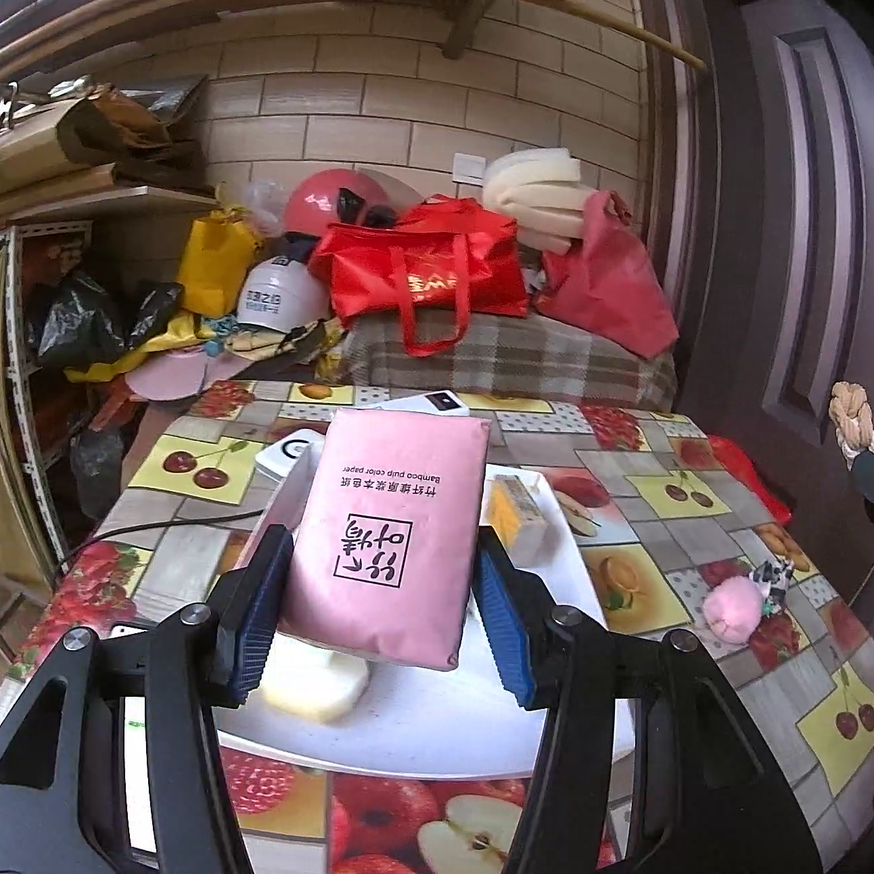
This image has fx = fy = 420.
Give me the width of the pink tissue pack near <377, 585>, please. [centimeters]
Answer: 4.6 cm
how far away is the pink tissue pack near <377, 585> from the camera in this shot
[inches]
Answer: 3.8 in
